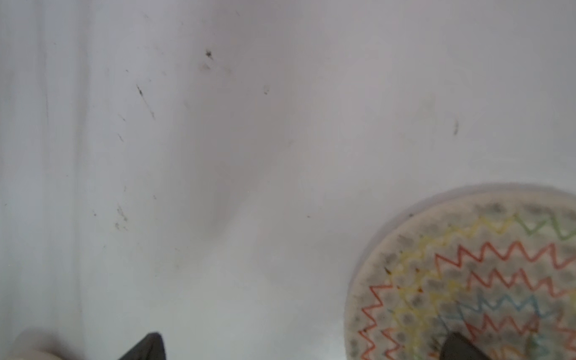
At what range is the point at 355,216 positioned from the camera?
106 mm

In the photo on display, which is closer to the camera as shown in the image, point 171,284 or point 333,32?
point 333,32

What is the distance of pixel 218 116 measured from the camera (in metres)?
0.118

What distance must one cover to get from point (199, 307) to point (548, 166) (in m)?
0.146

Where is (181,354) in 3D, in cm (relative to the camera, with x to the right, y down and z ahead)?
(-5.3, 8.2, 14.1)

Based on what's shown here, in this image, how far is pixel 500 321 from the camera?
0.298 ft

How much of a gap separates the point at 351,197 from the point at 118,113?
4.36 inches

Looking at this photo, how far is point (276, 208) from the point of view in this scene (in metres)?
0.115

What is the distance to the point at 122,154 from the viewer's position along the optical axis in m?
0.137

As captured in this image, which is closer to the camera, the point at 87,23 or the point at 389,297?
the point at 389,297

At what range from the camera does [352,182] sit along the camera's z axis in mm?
104

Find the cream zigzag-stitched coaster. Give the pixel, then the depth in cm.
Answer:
[519,300], 8.8 cm

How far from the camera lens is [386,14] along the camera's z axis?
0.306ft

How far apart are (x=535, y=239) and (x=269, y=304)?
0.100m

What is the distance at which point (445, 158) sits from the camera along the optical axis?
9.3 cm

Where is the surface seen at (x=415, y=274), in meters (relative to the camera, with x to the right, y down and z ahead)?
(0.046, 0.032, 0.098)

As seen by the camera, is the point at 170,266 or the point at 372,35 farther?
the point at 170,266

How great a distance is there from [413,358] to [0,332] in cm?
25.0
